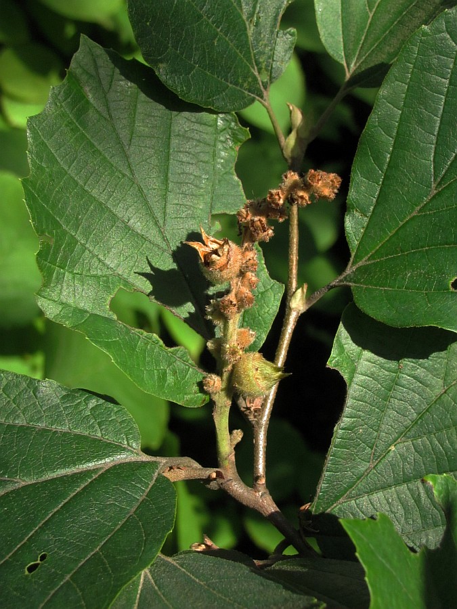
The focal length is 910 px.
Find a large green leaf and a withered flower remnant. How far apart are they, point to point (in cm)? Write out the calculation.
Large green leaf: pixel (126, 209), depth ≈ 22.4 cm
Withered flower remnant: pixel (218, 258), depth ≈ 19.5 cm
Difference in the image plane ≈ 2.6 cm
Depth difference = 22.4 − 19.5 = 2.9 cm
Straight-line distance = √(difference in the image plane² + depth difference²) = √(2.6² + 2.9²) = 3.9 cm
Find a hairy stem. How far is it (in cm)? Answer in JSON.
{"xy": [278, 359], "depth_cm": 22.1}
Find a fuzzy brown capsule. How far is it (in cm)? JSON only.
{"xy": [255, 375], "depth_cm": 20.3}
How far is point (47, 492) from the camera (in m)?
0.198
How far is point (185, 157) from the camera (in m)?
0.229
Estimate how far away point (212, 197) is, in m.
0.232
